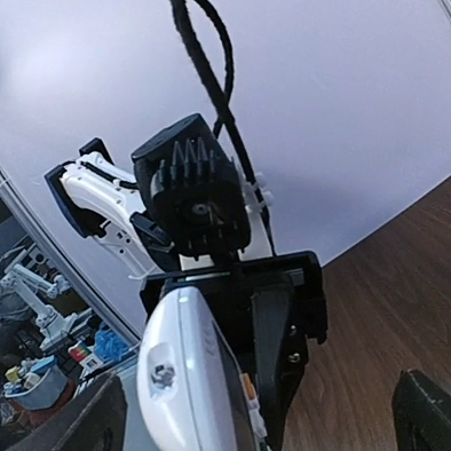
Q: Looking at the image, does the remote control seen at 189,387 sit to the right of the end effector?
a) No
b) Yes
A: a
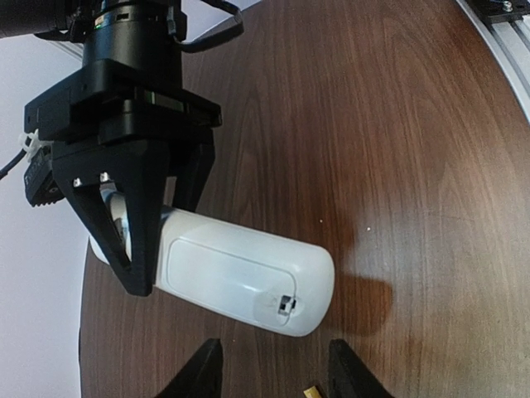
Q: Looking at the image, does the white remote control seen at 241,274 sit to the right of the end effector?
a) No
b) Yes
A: a
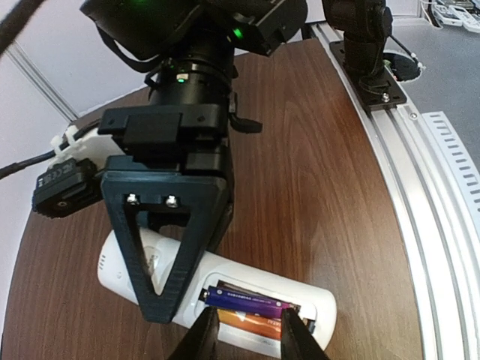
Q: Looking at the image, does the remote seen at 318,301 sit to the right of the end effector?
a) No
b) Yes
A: b
